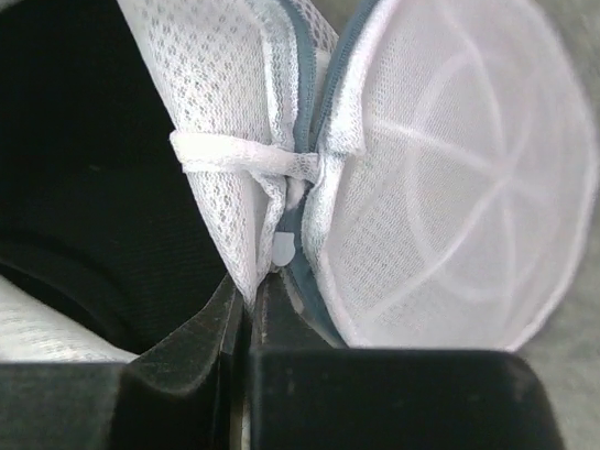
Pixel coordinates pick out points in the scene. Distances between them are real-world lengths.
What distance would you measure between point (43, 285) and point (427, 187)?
0.161 metres

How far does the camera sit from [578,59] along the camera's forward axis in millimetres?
236

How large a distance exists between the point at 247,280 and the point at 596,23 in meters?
0.226

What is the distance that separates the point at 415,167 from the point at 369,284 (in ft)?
0.126

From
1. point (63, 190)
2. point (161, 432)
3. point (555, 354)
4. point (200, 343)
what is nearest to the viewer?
point (161, 432)

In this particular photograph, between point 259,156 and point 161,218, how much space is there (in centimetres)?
9.1

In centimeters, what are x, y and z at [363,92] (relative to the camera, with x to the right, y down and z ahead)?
(1.8, -3.7, 13.4)

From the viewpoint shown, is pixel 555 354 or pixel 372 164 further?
pixel 555 354

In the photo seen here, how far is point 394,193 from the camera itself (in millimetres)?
144

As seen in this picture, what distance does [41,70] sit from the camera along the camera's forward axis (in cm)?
20.5

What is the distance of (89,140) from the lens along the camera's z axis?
0.665 feet

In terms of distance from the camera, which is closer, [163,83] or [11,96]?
[163,83]

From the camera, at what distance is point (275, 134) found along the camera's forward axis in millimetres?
128

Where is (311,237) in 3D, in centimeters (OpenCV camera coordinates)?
(0.3, 0.3, 13.3)

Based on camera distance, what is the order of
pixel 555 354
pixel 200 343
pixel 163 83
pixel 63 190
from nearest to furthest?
pixel 200 343, pixel 163 83, pixel 63 190, pixel 555 354

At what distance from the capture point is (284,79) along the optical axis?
130mm

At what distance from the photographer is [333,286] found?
0.447 ft

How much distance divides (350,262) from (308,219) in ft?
0.060

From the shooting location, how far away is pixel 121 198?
20.1 cm

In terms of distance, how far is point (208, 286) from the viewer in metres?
0.189

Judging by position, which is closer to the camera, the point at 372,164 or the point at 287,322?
the point at 287,322

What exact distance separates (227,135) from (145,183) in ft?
0.296

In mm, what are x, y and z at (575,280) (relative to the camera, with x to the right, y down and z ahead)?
(129, 26, 229)
